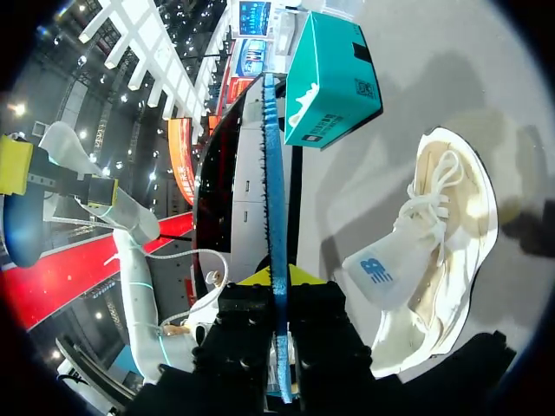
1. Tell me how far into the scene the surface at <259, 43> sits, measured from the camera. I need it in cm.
552.5
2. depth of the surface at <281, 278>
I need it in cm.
7.5
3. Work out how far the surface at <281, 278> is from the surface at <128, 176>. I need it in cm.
607.4
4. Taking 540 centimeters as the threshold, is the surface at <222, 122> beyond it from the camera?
Nope
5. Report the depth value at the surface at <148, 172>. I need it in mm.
4848
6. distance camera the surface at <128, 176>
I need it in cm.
404.8
